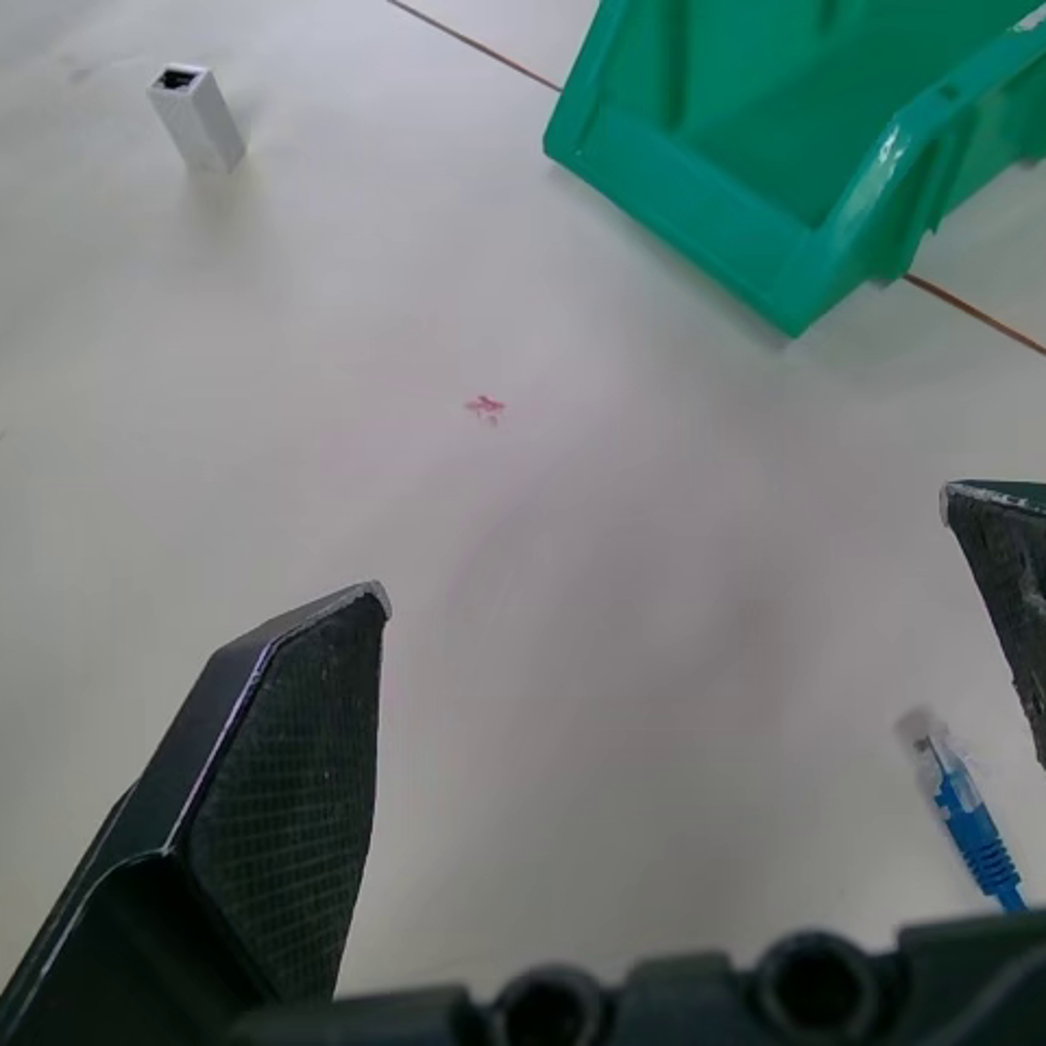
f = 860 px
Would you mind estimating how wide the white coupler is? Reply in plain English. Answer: That'd be about 1.0in.
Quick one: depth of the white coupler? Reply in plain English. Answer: The white coupler sits about 12.0in away.
